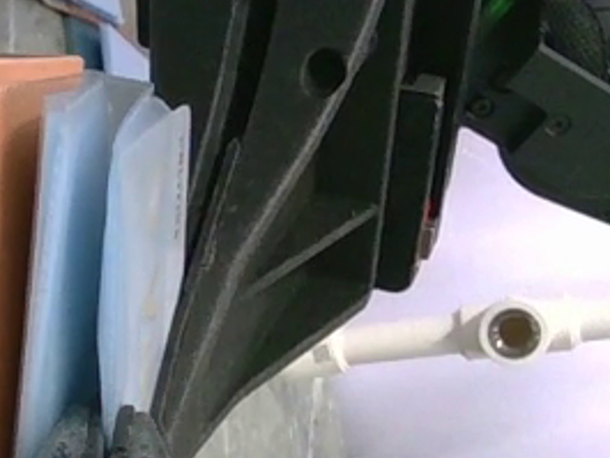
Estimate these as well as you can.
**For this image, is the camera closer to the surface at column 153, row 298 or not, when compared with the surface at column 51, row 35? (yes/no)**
yes

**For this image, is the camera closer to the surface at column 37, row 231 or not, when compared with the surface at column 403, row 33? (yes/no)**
yes

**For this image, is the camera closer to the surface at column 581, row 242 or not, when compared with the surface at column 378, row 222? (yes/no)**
no

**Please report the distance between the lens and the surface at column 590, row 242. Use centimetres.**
81.5

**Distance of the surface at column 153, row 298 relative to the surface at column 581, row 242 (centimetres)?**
70.0

